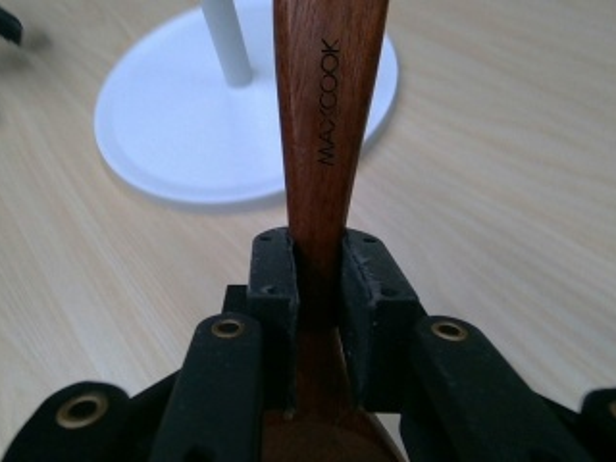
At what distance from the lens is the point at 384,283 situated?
0.253 feet

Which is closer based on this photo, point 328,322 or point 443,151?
point 328,322

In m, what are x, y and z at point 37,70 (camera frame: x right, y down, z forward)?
(-0.231, -0.138, 0.336)

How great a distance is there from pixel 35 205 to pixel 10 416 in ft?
0.43

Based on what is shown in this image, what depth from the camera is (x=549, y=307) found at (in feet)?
0.65

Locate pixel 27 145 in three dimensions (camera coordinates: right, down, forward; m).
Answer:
(-0.205, -0.063, 0.289)

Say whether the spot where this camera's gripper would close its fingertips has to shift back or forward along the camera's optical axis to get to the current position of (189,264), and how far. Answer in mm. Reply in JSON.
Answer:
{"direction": "forward", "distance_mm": 113}

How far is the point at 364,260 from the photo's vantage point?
0.09 meters

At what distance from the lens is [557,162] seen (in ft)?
0.77

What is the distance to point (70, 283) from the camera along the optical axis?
8.90 inches

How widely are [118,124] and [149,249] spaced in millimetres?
100

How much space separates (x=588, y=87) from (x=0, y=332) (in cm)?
36.5

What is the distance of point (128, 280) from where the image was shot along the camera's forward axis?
8.83 inches

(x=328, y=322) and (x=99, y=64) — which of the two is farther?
(x=99, y=64)

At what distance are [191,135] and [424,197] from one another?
0.15 metres

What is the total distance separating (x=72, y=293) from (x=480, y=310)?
212mm

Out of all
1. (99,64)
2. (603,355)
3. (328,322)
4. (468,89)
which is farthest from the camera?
(99,64)

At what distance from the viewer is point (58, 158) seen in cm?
27.8

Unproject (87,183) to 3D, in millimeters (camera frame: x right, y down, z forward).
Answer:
(-145, -31, 263)

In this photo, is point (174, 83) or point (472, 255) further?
point (174, 83)

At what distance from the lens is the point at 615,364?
0.18 m

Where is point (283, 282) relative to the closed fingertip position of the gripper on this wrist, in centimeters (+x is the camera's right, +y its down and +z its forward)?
(-0.4, 0.3, -3.5)

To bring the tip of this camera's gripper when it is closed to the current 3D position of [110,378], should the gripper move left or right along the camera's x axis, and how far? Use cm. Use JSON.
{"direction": "left", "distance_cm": 9.6}

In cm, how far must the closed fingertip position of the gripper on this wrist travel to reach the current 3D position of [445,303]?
11.4

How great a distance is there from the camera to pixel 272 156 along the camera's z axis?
0.808ft

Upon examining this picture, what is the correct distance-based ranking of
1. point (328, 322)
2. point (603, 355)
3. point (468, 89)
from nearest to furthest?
point (328, 322) → point (603, 355) → point (468, 89)

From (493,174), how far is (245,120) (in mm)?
149
